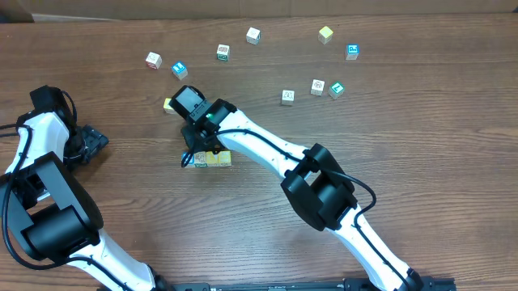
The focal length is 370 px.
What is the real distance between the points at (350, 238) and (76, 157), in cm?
58.4
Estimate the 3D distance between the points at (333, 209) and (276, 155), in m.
0.13
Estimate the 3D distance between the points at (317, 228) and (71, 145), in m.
0.51
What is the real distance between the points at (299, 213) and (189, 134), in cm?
35.1
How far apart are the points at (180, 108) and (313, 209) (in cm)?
35.0
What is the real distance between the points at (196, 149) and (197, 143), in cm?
1.4
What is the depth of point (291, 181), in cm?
55.1
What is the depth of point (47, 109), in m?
0.65
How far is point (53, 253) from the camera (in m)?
0.50
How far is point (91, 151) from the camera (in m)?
0.83
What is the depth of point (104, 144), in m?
0.86
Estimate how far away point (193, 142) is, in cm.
84.9
